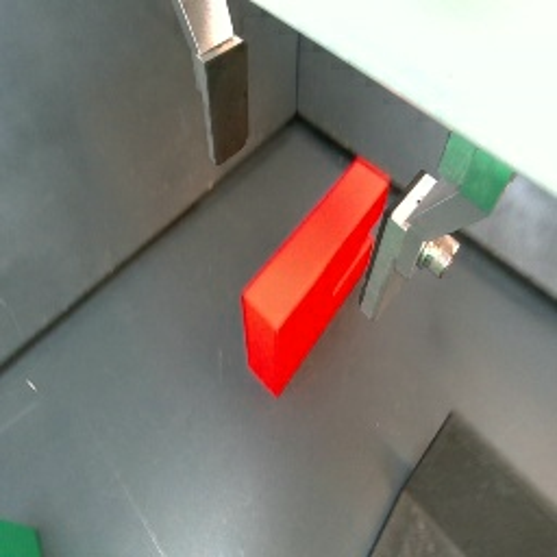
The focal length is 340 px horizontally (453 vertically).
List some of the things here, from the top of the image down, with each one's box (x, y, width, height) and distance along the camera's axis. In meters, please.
1. green block: [440, 133, 73, 80]; 0.088 m
2. red rectangular block: [242, 159, 147, 237]; 0.164 m
3. dark gray block: [372, 416, 185, 141]; 0.163 m

